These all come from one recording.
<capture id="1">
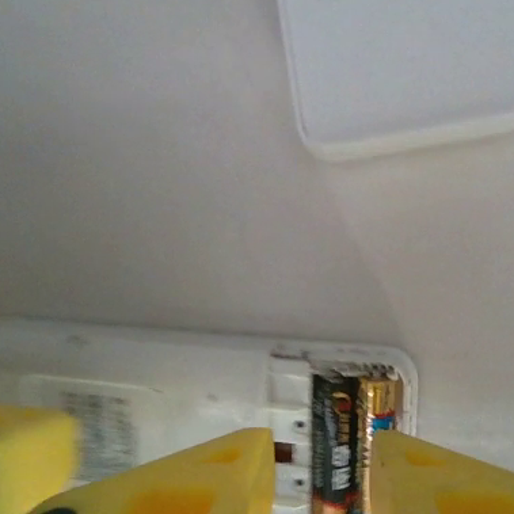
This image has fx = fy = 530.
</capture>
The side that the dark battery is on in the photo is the right.
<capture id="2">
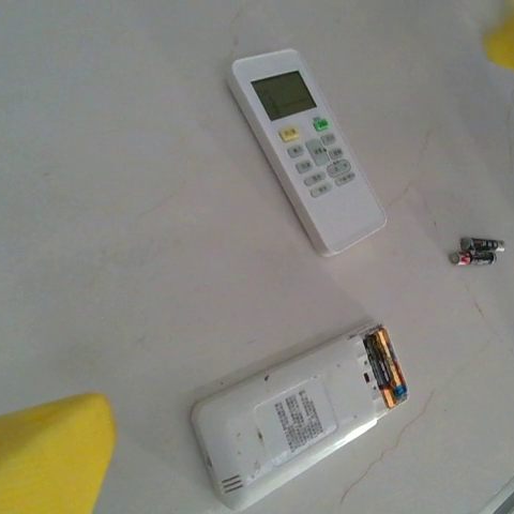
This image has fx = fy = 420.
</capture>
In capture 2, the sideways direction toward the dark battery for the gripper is right.
